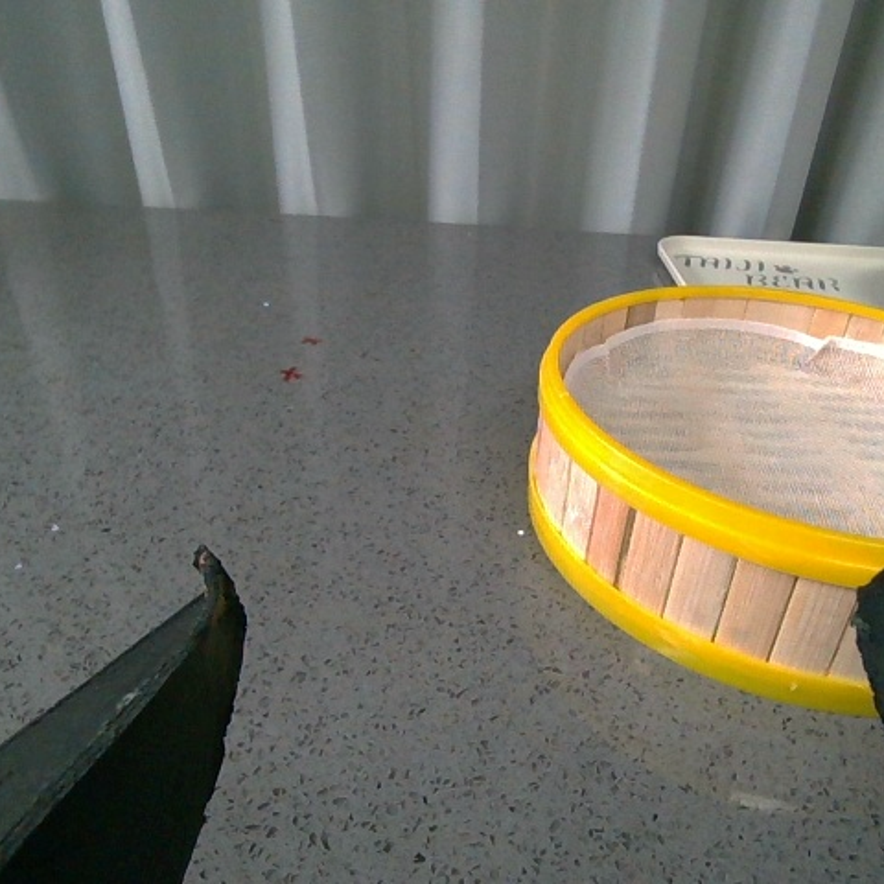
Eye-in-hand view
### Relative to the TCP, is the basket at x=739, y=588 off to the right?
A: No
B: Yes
B

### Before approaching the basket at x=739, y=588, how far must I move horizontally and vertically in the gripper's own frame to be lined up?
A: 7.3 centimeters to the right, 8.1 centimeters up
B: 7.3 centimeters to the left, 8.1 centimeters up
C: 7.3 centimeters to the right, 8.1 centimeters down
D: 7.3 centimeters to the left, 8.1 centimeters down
C

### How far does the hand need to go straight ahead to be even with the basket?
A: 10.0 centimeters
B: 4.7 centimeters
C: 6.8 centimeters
A

